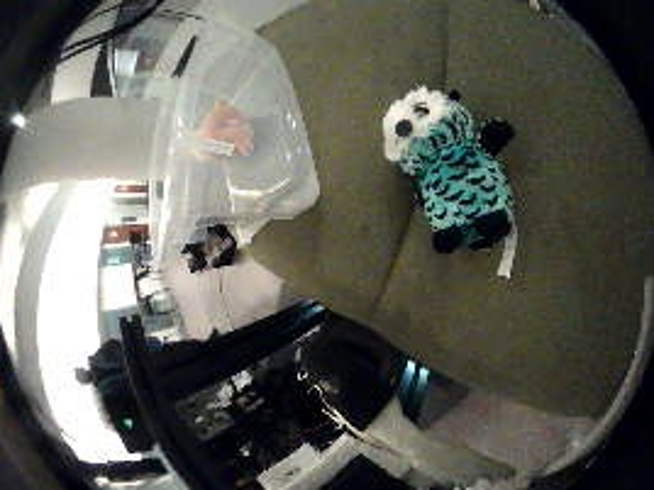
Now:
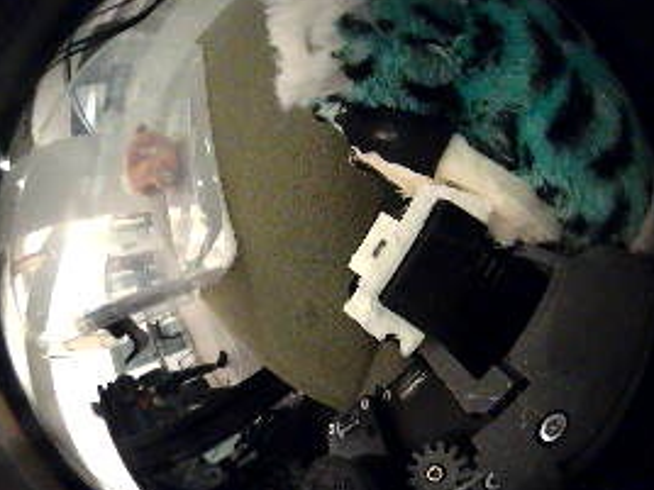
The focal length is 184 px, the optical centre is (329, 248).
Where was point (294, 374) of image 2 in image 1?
[335, 287]
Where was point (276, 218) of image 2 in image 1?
[352, 179]
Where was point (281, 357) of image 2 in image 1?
[329, 273]
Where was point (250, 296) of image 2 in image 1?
[315, 228]
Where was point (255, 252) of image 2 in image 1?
[330, 198]
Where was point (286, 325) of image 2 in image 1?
[343, 243]
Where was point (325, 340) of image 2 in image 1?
[369, 248]
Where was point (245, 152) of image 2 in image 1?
[332, 141]
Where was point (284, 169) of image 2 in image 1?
[360, 156]
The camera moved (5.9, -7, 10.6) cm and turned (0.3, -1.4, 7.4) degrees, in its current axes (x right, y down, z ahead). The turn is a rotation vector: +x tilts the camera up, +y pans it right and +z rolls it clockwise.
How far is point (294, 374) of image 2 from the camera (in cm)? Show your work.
Match in image 1: (335, 287)
Lens distortion: too large to triangulate
Depth by eye: about 16.1 cm
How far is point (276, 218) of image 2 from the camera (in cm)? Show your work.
Match in image 1: (352, 179)
Lens distortion: small
Without the rotation = (352, 179) rotated by (-0.3, 1.4, -7.4) degrees = (347, 177)
Disparity in x = 347 - 276 = 71 px
Pixels from centre = 347 - 329 = 18 px
Depth = (focal length * move right - pixels from centre * move ahead) / disparity = (184 * 5.9 - 18 * 10.6) / 71 = (1085.6 - 190.8) / 71 = 894.8 / 71 = 12.6 cm
